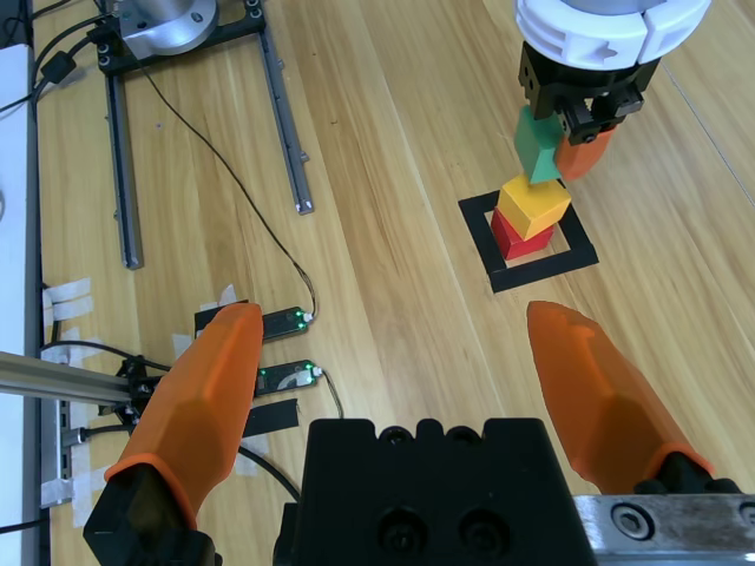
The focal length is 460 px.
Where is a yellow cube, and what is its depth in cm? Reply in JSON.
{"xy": [531, 206], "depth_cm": 36.6}
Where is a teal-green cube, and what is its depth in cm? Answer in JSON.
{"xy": [538, 136], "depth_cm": 31.3}
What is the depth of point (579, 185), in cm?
45.3
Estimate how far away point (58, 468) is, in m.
0.418
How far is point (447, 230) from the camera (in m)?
0.454
